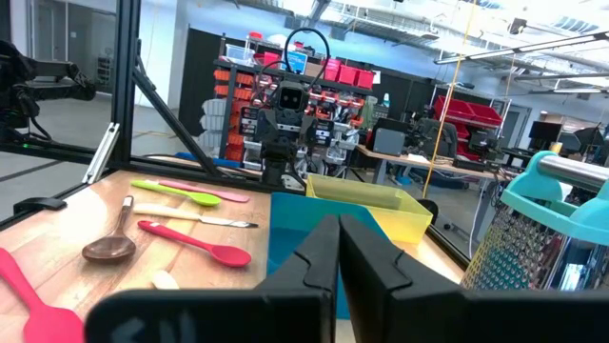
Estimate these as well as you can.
### An arrow in the image starts at the red spoon at (229, 255) and ends at the red handle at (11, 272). Ignoring vertical movement, which way does it point, left or right?
left

### Which way, left or right, would the red spoon at (229, 255) travel in the picture if someone kicked it straight at the wooden spoon at (110, 249)?
left

### If x increases rightward in the image, is the image x of the wooden spoon at (110, 249) minus the image x of the red handle negative or positive?
positive

